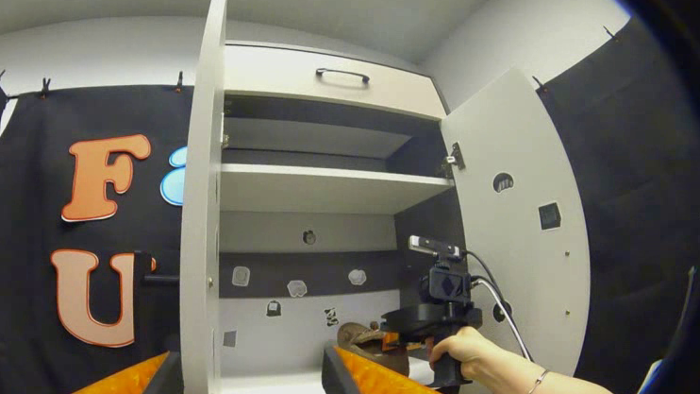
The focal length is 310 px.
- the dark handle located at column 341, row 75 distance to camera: 62.8 cm
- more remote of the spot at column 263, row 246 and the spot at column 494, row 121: the spot at column 263, row 246
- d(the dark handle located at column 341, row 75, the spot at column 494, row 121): 34.3 cm
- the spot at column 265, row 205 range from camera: 68.0 cm
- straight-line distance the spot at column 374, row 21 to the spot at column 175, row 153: 196.5 cm
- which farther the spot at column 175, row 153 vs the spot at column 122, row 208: the spot at column 175, row 153
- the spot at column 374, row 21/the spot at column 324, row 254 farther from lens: the spot at column 374, row 21
